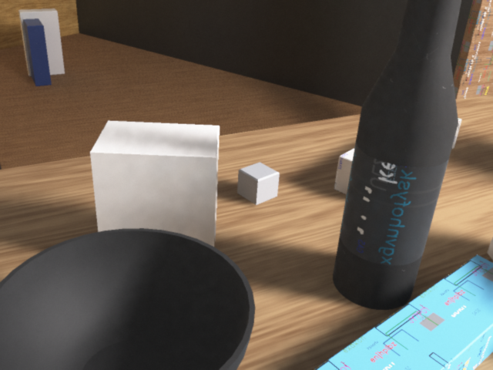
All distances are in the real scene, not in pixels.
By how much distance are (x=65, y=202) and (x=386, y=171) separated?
0.967 feet

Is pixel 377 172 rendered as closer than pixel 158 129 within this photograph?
Yes

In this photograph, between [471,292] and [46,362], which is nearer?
[46,362]

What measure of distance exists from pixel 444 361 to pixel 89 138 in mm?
2564

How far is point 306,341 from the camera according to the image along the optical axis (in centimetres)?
34.4

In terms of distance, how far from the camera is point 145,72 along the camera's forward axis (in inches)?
143.32

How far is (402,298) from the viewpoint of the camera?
0.38 metres

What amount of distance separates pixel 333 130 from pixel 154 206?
0.34 m

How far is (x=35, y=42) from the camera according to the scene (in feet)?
10.35

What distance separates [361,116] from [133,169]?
0.16 meters

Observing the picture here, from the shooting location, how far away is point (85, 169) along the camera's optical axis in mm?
533

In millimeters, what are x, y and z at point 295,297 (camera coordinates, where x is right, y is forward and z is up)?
(36, 381, -82)

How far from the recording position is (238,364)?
26.0cm

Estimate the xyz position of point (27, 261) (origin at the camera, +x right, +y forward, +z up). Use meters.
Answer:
(-0.128, 0.306, -0.045)

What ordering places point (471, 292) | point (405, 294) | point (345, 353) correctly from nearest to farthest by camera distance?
1. point (345, 353)
2. point (471, 292)
3. point (405, 294)

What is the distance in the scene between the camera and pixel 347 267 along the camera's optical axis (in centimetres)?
37.4

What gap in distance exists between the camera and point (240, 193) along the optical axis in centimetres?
50.2
